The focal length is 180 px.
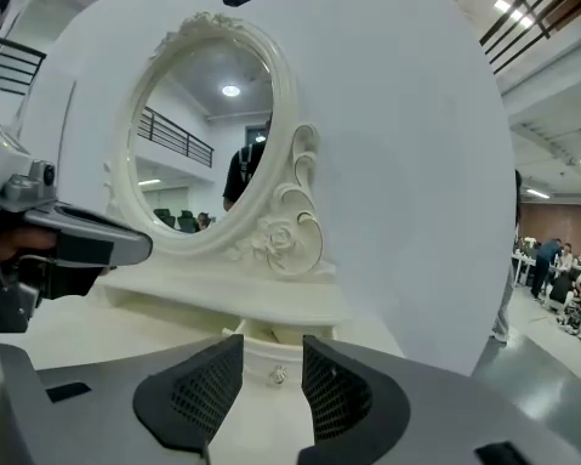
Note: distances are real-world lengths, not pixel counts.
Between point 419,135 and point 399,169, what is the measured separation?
97 mm

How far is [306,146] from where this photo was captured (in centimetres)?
34.1

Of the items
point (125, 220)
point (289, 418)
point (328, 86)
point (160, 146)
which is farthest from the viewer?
point (160, 146)

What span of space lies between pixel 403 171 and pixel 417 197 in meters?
0.061

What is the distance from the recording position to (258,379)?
0.210 metres

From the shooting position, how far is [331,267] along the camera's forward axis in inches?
14.62

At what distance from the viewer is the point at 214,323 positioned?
0.327 m

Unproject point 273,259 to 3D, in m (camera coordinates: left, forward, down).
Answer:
(0.034, 0.366, 0.054)

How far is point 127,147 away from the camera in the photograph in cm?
39.7

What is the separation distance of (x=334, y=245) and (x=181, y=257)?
0.347 m

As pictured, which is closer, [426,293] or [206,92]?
[426,293]

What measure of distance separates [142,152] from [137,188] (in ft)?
11.232

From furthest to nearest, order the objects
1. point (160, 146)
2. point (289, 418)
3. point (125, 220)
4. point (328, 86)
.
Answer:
point (160, 146), point (125, 220), point (328, 86), point (289, 418)

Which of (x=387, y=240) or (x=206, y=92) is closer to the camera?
(x=387, y=240)

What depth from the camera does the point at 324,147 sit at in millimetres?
348

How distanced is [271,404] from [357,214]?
1.152 ft

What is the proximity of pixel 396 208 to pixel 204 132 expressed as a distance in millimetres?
3851

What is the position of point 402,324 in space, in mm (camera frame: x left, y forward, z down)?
(-275, 382, 216)

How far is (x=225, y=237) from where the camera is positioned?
1.196ft

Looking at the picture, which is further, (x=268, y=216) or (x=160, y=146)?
(x=160, y=146)

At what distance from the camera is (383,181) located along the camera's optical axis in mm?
350

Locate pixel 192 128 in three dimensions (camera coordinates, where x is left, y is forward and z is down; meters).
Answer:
(1.927, 3.159, -2.167)

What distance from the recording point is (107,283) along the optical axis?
300mm
